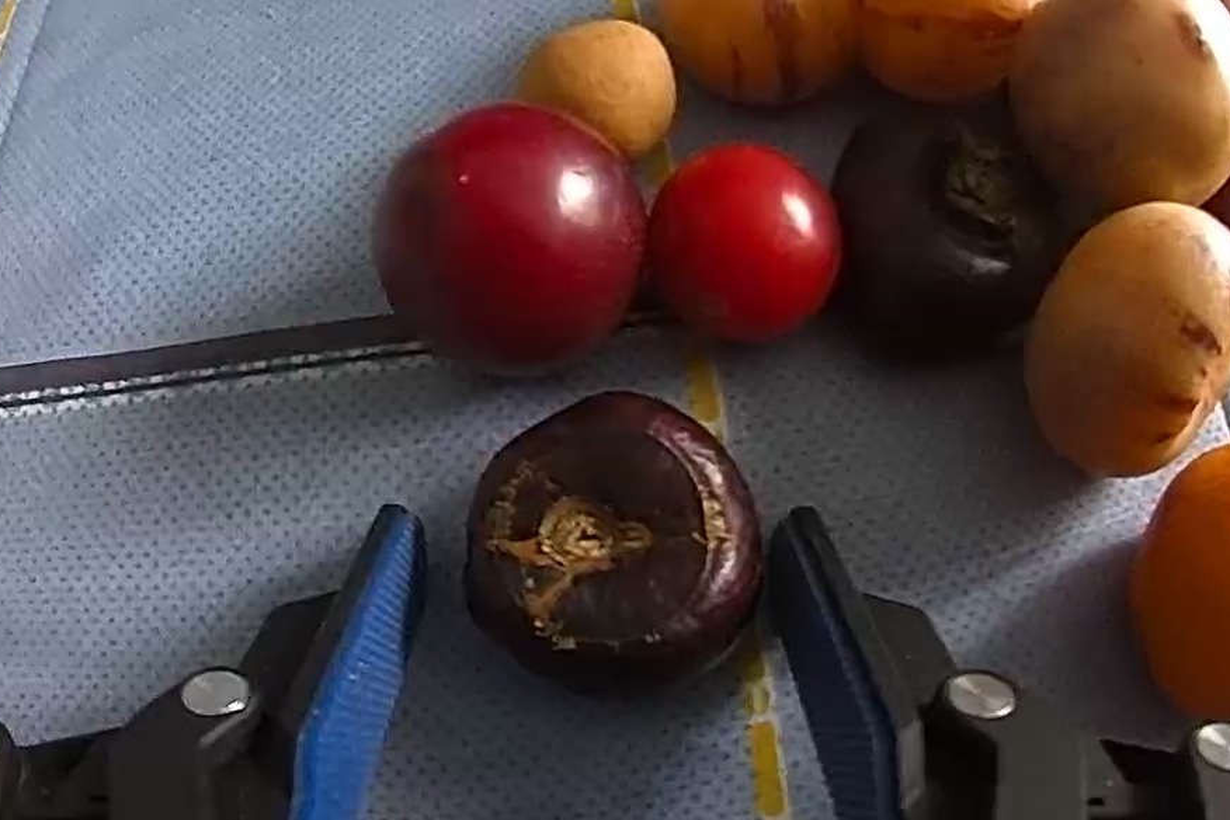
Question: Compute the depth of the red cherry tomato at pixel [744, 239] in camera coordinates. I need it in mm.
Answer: 122 millimetres

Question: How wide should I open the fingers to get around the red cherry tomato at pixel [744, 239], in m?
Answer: 0.029 metres

